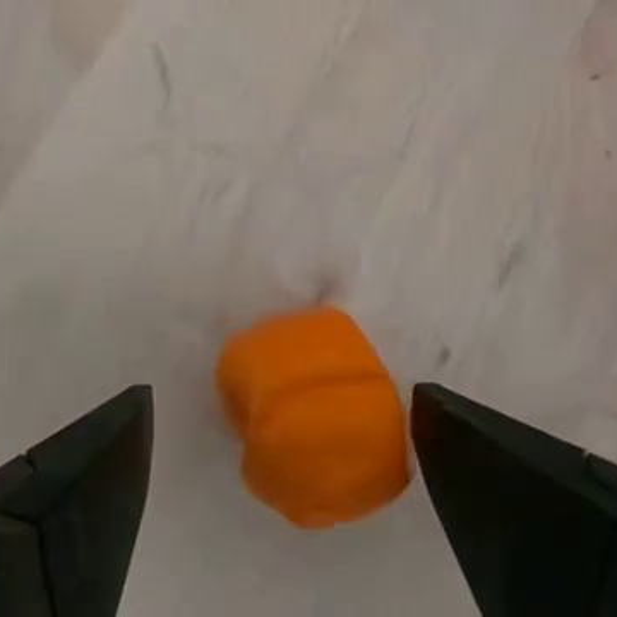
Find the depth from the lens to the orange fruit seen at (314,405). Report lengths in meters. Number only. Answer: 0.092
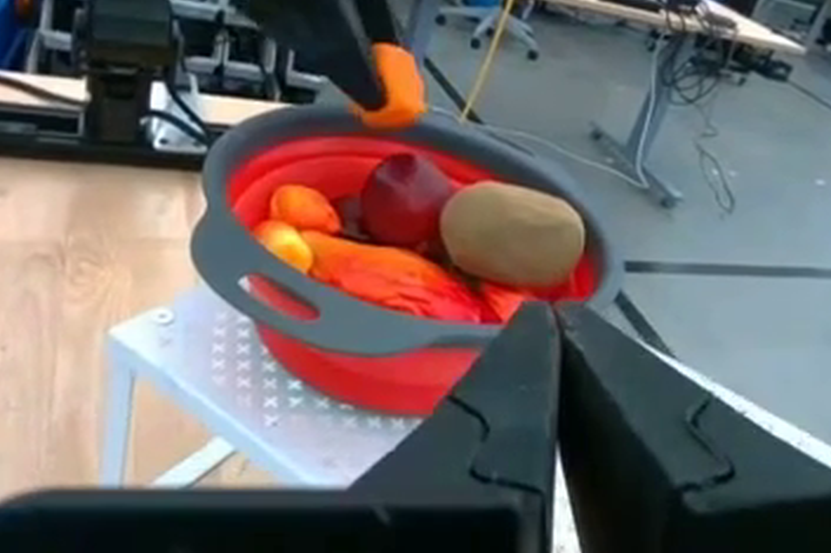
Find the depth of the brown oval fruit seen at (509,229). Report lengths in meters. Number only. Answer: 0.354
